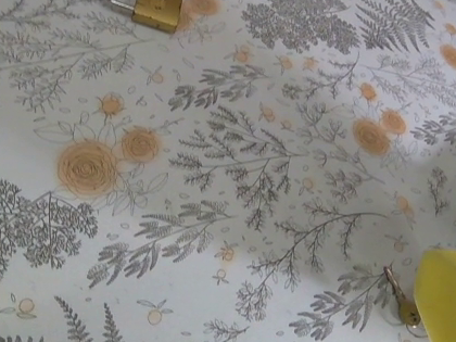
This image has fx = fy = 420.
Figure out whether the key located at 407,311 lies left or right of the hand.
right
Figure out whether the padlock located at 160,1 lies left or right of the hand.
left
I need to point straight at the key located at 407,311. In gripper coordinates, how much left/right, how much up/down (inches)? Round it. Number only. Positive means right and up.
6, -7
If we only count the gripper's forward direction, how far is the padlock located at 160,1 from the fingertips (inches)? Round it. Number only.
12
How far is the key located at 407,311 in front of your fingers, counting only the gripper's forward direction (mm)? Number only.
148
